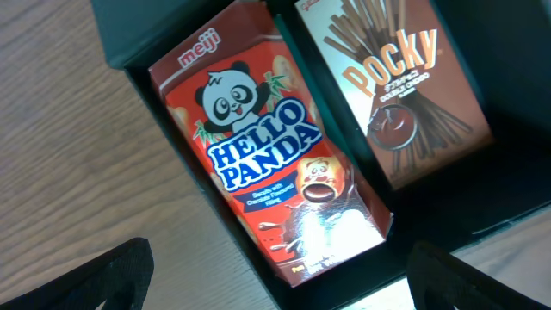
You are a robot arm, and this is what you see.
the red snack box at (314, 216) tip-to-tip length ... 0.138 m.
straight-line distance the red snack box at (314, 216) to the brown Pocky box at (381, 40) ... 0.125 m.
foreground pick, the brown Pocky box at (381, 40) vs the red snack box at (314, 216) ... The red snack box.
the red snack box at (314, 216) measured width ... 0.065 m.
